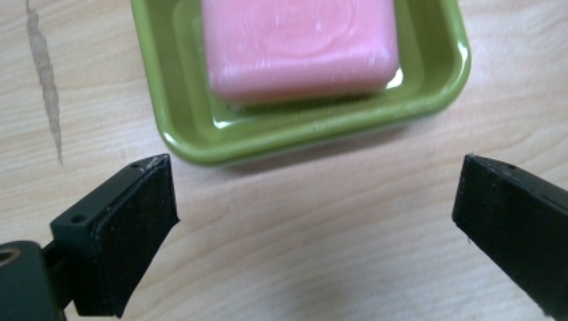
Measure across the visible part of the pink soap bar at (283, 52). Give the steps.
True span: about 7.4 cm
Edge pixels: (206, 52), (397, 52)
Span in pixels = 397 - 206 = 191 px
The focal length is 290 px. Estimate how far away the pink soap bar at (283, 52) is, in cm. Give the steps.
Depth = focal length * true span / span in pixels = 290 * 7.4 / 191 = 11.2 cm
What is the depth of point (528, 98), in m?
0.14
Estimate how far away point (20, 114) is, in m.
0.16
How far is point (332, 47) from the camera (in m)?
0.11
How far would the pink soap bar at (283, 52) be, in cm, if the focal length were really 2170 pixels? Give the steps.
Depth = focal length * true span / span in pixels = 2170 * 7.4 / 191 = 84.1 cm
